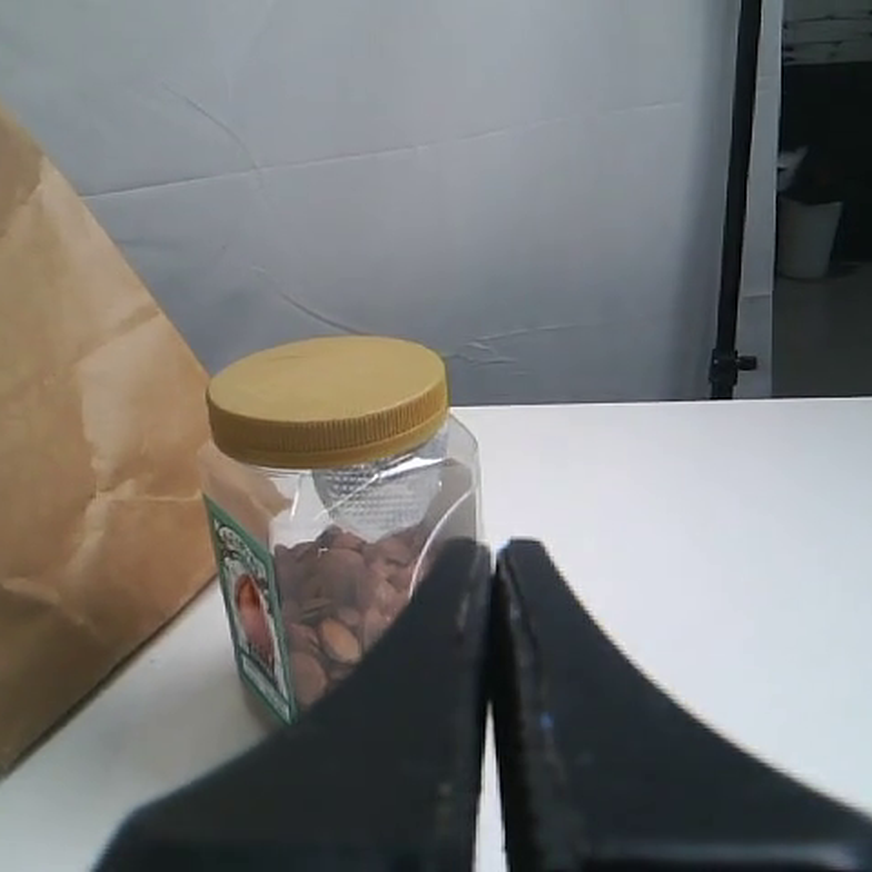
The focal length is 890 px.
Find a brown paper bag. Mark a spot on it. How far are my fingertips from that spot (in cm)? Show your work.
Where the fingertips would meet: at (490, 650), depth ≈ 12.0 cm
Brown paper bag: at (55, 422), depth ≈ 41.2 cm
Forward = object depth - fingertip depth = 41.2 - 12.0 = 29.2 cm
Right of the fingertips ≈ -19.5 cm
Down from the fingertips ≈ -2.3 cm
Straight-line distance = √(forward² + right² + down²) = √(29.2² + (-19.5)² + (-2.3)²) = 35.2 cm
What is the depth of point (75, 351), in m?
0.436
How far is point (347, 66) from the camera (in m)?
0.822
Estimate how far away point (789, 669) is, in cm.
41.2
